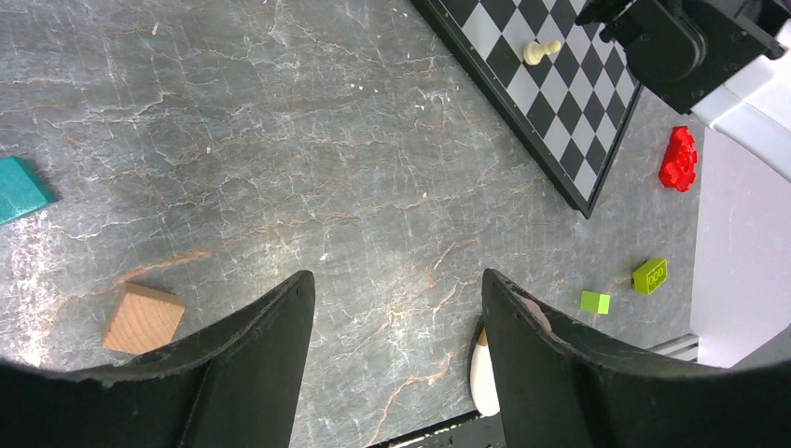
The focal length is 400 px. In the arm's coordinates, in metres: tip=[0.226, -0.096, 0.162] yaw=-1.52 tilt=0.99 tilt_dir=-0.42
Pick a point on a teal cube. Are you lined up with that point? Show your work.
Teal cube: at (25, 195)
Going straight down, the gripper lands at: (270, 245)
Gap right in the image ≈ -0.120 m
Gap up in the image ≈ 0.032 m
Image right, in the arm's axes = (cos(yaw), sin(yaw)) = (cos(-1.52), sin(-1.52)) = (0.051, -0.999)
Image up, in the arm's axes = (-sin(yaw), cos(yaw)) = (0.999, 0.051)
Move = gap right * image right + gap up * image up = -0.120 * (0.051, -0.999) + 0.032 * (0.999, 0.051) = (0.026, 0.122) m
Goal = tip + move = (0.226, -0.096) + (0.026, 0.122) = (0.252, 0.026) m
Length of the move = sqrt(0.026^2 + 0.122^2) = 0.125 m
Lined up (within 0.02 m)? 0.125 >= 0.02, so no
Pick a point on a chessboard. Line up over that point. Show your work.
Chessboard: at (564, 100)
Going straight down, the gripper lands at: (270, 245)
Gap right in the image ≈ 0.307 m
Gap up in the image ≈ 0.140 m
Image right, in the arm's axes = (cos(yaw), sin(yaw)) = (cos(-1.52), sin(-1.52)) = (0.051, -0.999)
Image up, in the arm's axes = (-sin(yaw), cos(yaw)) = (0.999, 0.051)
Move = gap right * image right + gap up * image up = 0.307 * (0.051, -0.999) + 0.140 * (0.999, 0.051) = (0.156, -0.300) m
Goal = tip + move = (0.226, -0.096) + (0.156, -0.300) = (0.382, -0.396) m
Length of the move = sqrt(0.156^2 + (-0.300)^2) = 0.338 m
Lined up before the move (within 0.02 m)? 0.338 >= 0.02, so no
